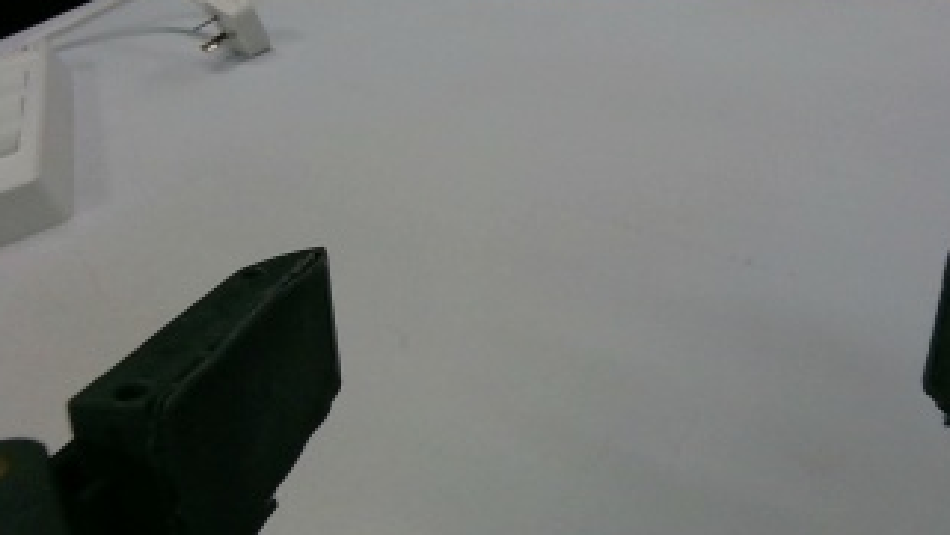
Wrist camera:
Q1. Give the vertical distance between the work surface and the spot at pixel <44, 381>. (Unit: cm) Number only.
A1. 0.0

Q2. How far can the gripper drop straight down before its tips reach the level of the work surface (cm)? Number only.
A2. 7.6

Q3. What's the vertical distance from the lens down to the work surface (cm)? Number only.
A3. 15.4

